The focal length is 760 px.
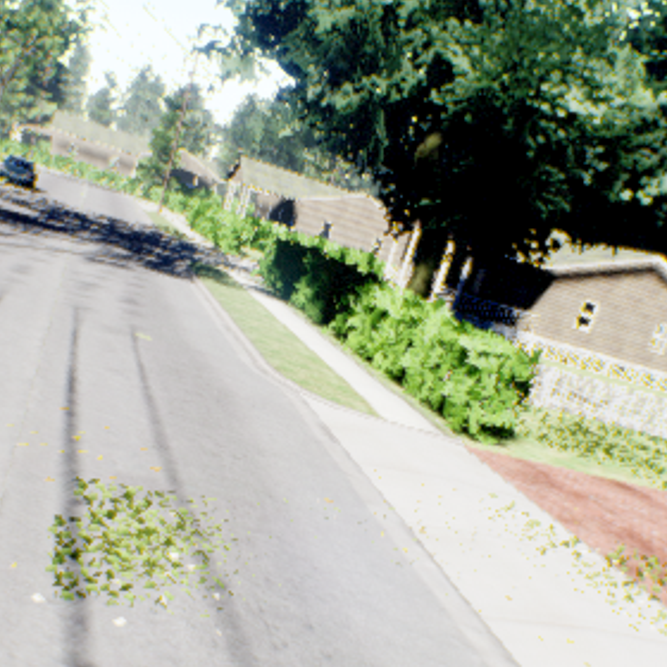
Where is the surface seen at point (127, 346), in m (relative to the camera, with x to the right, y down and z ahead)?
(-3.96, 0.32, 14.43)

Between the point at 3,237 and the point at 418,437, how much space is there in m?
16.0

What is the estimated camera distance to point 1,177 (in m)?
45.7

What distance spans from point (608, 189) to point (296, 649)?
19.2 meters

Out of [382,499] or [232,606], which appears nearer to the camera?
[232,606]

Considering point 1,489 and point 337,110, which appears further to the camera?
point 337,110

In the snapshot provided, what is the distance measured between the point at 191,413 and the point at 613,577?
6304mm

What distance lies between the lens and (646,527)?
43.3ft

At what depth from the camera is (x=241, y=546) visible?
7.41 metres

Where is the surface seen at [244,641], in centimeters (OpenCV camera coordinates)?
(-71, 245, 574)

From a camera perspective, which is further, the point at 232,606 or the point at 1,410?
the point at 1,410

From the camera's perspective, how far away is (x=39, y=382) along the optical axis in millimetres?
10607

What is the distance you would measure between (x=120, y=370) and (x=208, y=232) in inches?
1560

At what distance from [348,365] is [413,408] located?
3315 mm

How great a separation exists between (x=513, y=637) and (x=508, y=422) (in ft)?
27.6

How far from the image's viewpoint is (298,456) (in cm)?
1093

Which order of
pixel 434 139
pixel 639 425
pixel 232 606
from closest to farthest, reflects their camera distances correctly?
pixel 232 606, pixel 434 139, pixel 639 425

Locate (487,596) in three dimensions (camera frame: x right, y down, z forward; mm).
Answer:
(1645, 2868, 8034)

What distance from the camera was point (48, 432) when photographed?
29.0 feet

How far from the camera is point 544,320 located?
1603 inches

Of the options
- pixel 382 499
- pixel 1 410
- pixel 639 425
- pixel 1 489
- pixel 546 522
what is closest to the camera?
pixel 1 489

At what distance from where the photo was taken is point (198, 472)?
9.06 metres

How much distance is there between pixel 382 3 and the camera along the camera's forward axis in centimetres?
1798
